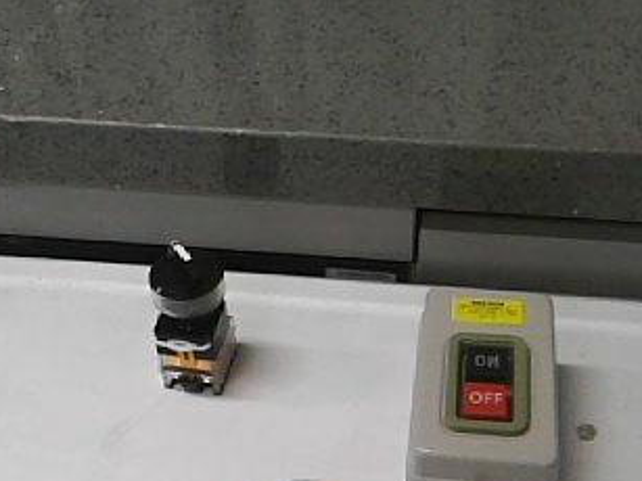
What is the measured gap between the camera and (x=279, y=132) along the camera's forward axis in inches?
19.40

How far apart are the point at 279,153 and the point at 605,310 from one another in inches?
7.23

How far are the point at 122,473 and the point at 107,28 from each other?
26.1 centimetres

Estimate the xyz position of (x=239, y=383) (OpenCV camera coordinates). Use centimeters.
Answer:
(-4.0, 6.9, 49.5)

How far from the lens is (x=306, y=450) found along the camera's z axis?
462 mm

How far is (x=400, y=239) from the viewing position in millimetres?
542

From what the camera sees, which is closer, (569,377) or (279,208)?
(569,377)

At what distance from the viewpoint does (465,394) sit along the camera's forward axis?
1.368ft

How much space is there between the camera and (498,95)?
1.686ft

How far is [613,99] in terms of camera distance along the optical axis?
507 mm

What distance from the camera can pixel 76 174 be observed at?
524mm

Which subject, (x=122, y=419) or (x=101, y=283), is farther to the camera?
(x=101, y=283)

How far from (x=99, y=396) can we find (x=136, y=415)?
0.077 ft

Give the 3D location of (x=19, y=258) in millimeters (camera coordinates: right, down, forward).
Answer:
(-170, 10, 576)

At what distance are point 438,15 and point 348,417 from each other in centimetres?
23.8

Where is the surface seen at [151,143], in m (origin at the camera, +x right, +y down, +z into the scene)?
(-0.083, -0.048, 0.505)

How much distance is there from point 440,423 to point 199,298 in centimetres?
11.9

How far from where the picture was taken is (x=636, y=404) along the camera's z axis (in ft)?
1.573

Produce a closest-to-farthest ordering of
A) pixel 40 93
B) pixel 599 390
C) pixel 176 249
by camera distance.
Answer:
1. pixel 176 249
2. pixel 599 390
3. pixel 40 93

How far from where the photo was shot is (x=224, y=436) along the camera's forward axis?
470 millimetres

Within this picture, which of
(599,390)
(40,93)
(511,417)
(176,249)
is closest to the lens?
(511,417)

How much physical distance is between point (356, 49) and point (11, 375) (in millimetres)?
247

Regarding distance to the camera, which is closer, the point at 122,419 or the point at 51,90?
the point at 122,419
